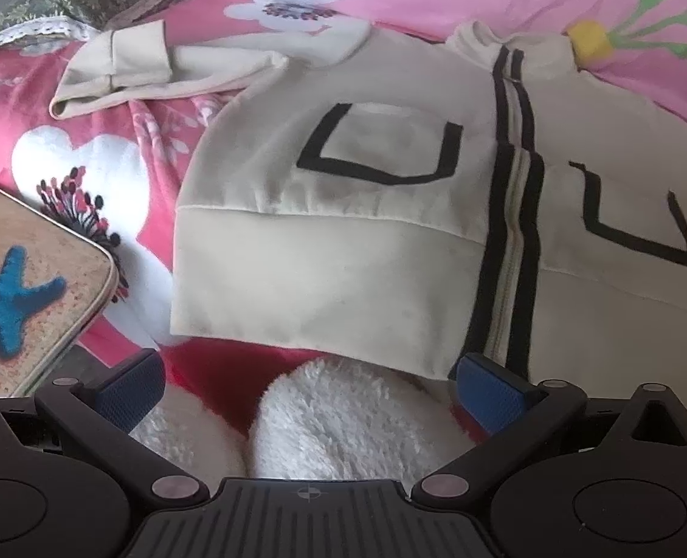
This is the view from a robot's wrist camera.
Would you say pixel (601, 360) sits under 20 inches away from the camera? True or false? true
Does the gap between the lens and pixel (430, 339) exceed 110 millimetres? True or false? true
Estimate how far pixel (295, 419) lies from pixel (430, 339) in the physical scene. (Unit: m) around 0.083 metres
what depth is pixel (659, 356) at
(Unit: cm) around 23.5 centimetres
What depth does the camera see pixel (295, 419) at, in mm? around 227 millimetres
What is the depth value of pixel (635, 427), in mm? around 73 millimetres
